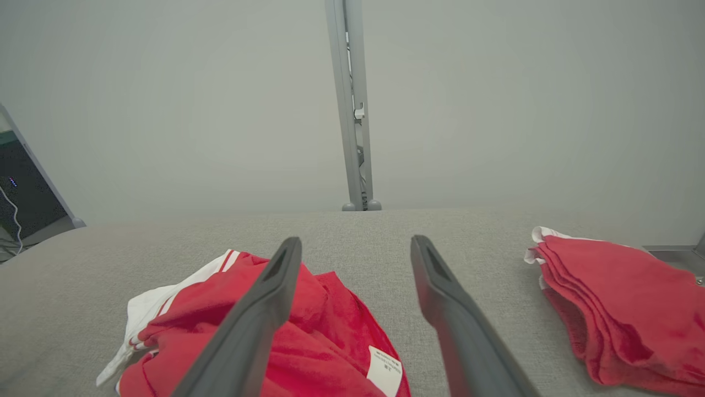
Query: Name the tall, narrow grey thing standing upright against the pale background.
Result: A metal post
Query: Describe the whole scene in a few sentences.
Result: A grey surface holds a rumpled red and white cloth on the left and a neat pile of folded red fabric on the right. Two dark gripper fingers extend up from the bottom of the view. Behind the surface are a plain pale grey backdrop and a vertical metal post.
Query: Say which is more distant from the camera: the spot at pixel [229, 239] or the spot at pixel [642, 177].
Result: spot at pixel [642, 177]
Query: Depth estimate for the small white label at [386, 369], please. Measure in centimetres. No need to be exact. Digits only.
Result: 17
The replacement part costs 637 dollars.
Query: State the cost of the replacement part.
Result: 637 dollars
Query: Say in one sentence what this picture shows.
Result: Two dark gripper fingers reach over a grey fabric-like surface with a crumpled red cloth on the left and a folded red stack on the right.
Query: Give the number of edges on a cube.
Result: 12 edges
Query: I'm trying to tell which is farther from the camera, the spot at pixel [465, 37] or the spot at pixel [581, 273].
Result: spot at pixel [465, 37]
